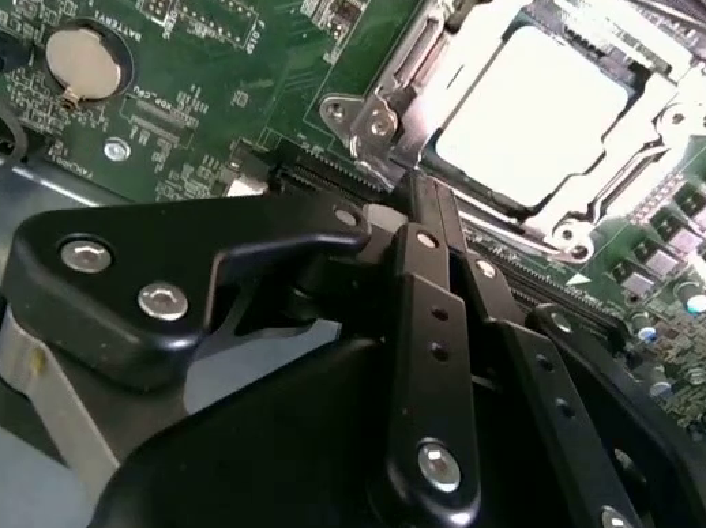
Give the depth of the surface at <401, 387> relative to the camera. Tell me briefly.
About 2.9 inches from the camera.
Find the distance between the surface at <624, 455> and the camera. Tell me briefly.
Close to 3.7 inches.
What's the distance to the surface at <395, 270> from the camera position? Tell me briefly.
Close to 4.1 inches.
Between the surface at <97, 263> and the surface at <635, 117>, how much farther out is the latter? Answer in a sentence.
The gap is 2.7 inches.
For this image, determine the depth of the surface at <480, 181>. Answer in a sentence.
The camera is 6.2 inches from the surface at <480, 181>.
